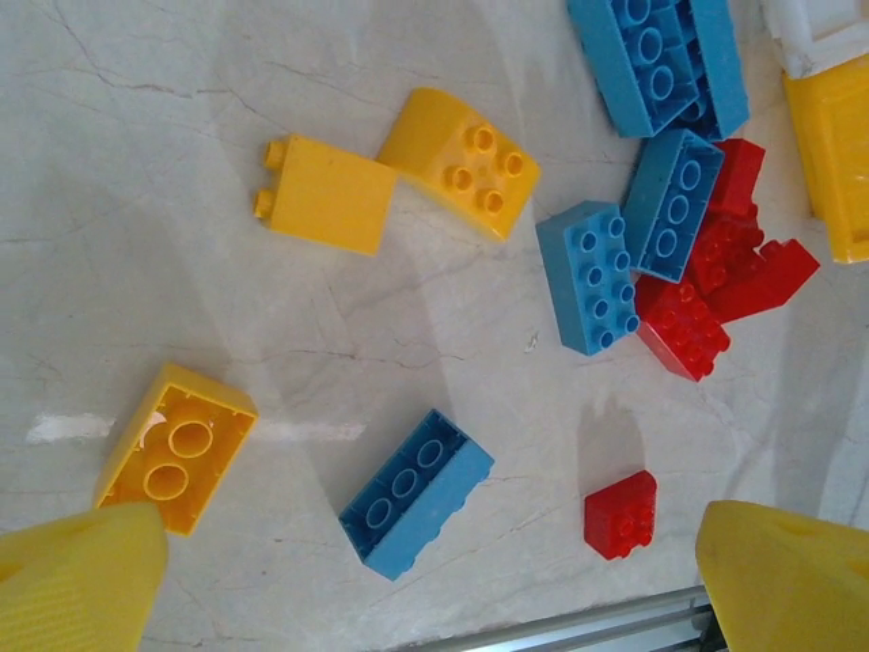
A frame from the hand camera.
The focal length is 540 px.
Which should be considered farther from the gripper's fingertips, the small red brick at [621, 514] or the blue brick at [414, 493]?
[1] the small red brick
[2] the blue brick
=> 1
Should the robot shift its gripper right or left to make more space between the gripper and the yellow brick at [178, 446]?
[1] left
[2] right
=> 2
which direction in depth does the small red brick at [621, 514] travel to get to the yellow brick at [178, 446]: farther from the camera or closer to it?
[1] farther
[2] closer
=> 2
